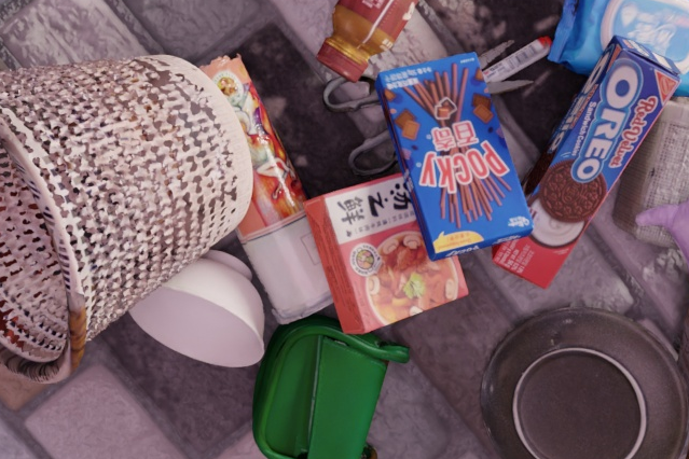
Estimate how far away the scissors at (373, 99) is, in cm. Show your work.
Edge pixels: (322, 94), (540, 48)
True size across the line of sight ≈ 18.6 cm
Apparent size = √((540 − 322)² + (94 − 48)²) = 223 px
Focal length ≈ 990 px
Distance = focal length × true size / apparent size = 990 × 18.6 / 223 = 82.6 cm
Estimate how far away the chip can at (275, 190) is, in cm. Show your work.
Edge pixels: (227, 55), (297, 320)
True size across the line of sight ≈ 22.5 cm
Apparent size = √((297 − 227)² + (320 − 55)²) = 274 px
Distance = focal length × true size / apparent size = 990 × 22.5 / 274 = 81.3 cm
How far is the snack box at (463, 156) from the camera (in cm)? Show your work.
Edge pixels: (424, 61), (483, 248)
True size across the line of sight ≈ 15.6 cm
Apparent size = √((483 − 424)² + (248 − 61)²) = 196 px
Distance = focal length × true size / apparent size = 990 × 15.6 / 196 = 78.8 cm
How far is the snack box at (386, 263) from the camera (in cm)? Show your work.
Edge pixels: (364, 182), (409, 317)
True size across the line of sight ≈ 11.6 cm
Apparent size = √((409 − 364)² + (317 − 182)²) = 142 px
Distance = focal length × true size / apparent size = 990 × 11.6 / 142 = 80.9 cm
